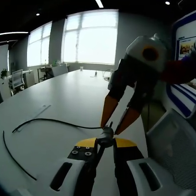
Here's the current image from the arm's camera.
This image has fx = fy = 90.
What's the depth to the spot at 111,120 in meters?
0.435
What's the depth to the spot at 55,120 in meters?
0.403
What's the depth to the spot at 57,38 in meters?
2.518
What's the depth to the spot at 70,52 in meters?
2.603
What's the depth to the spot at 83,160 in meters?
0.061
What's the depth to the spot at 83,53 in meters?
2.470
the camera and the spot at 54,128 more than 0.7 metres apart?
no
